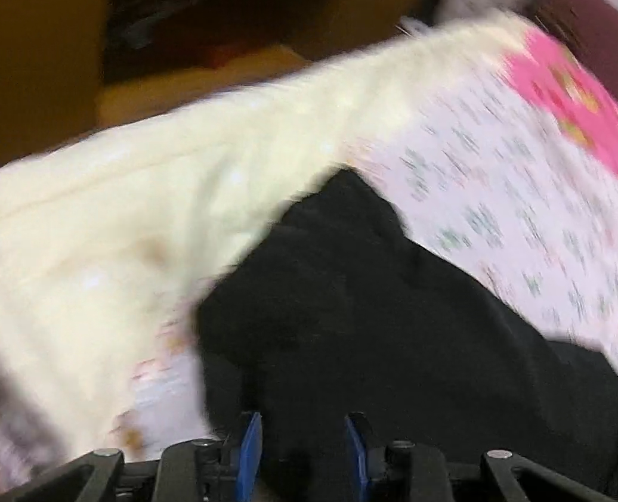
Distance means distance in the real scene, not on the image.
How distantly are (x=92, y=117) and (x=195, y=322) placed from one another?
2.254ft

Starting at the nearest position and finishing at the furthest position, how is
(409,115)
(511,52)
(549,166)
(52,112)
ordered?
(409,115) < (549,166) < (52,112) < (511,52)

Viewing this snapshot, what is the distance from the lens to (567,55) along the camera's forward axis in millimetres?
880

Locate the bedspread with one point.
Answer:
(507, 155)

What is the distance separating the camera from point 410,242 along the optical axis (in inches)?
11.94

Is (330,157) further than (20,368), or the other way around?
(330,157)

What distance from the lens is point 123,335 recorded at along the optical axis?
0.168 meters

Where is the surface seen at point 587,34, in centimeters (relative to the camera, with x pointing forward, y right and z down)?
(160.9, 128.7, -107.4)

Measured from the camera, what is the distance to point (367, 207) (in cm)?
26.1

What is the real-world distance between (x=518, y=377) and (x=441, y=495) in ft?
0.683

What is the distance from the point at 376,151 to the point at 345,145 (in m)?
0.033

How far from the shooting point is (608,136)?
2.345ft

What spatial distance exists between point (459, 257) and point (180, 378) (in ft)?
0.813

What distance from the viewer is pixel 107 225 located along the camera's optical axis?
7.42 inches

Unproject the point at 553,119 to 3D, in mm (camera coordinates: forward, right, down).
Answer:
(636, 399, -231)

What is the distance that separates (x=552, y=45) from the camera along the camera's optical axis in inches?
34.28

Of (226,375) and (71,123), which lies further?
(71,123)

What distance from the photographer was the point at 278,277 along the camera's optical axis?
20.2cm
